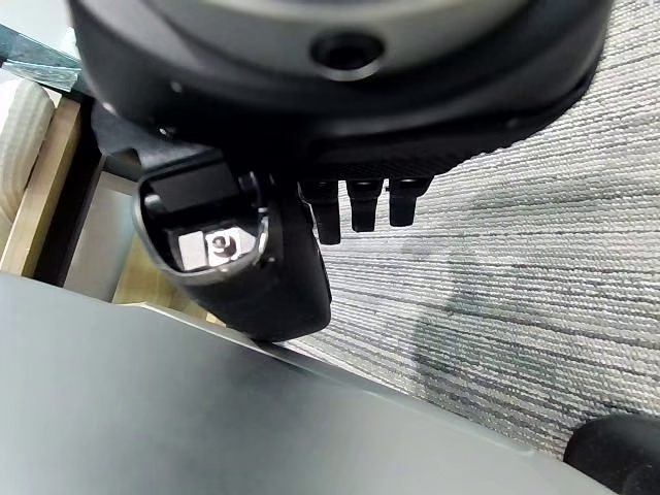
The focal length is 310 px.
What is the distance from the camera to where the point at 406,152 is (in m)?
0.063

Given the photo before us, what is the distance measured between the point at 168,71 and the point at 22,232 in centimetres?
54.7

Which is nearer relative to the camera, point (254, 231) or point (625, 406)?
point (254, 231)

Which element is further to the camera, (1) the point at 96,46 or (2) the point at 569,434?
(2) the point at 569,434

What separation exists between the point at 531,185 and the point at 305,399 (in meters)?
0.209

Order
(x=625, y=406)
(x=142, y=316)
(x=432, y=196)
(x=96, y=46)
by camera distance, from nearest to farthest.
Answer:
(x=96, y=46)
(x=142, y=316)
(x=625, y=406)
(x=432, y=196)

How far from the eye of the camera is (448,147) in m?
0.062

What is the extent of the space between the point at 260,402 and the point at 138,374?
1.16 inches

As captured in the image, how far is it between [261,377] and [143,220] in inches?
2.04

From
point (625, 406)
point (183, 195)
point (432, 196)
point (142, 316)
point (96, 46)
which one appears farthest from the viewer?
point (432, 196)

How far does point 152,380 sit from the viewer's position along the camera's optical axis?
7.4cm

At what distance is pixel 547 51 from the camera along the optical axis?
47mm

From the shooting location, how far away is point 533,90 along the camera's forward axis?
0.169 ft

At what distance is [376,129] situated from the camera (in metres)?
0.055

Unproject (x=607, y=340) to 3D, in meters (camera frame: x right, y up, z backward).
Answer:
(0.158, -0.048, -0.176)

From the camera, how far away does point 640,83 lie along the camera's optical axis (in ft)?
0.579

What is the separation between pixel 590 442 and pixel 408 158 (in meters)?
0.190

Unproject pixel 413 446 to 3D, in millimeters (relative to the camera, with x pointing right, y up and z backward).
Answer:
(23, -53, -87)

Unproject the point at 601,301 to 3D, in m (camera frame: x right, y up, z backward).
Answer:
(0.159, -0.027, -0.183)

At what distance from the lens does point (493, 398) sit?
0.210 m

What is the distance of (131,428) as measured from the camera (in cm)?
6.1

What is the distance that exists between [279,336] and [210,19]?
0.295 ft

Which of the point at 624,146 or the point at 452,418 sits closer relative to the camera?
the point at 452,418
